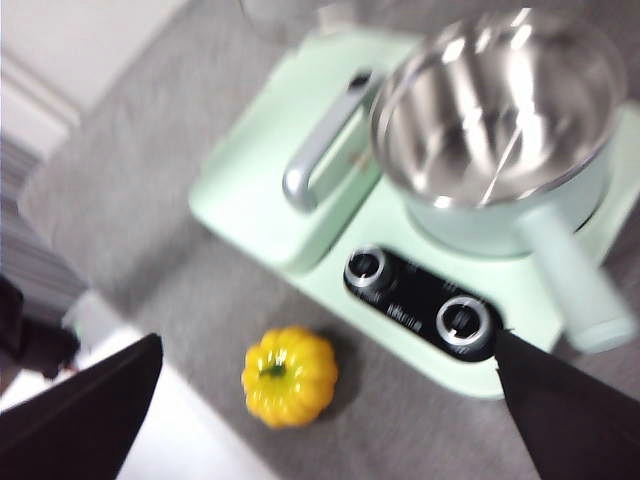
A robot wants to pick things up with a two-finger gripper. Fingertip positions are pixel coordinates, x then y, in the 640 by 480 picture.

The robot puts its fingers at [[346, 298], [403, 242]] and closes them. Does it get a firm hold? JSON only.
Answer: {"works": false, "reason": "blocked"}

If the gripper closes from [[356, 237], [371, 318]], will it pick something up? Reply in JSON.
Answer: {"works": true}

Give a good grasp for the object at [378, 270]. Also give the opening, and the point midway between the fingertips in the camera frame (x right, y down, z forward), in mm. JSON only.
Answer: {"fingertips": [[351, 241], [397, 306]], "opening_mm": 74, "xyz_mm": [36, 27, 365]}

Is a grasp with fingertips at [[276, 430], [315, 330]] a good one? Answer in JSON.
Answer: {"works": true}

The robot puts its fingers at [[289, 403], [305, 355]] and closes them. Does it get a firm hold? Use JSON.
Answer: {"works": false, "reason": "too_narrow"}

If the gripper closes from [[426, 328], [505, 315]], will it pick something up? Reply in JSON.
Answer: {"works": true}

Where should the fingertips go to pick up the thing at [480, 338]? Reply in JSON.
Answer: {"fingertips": [[429, 325], [503, 326]]}

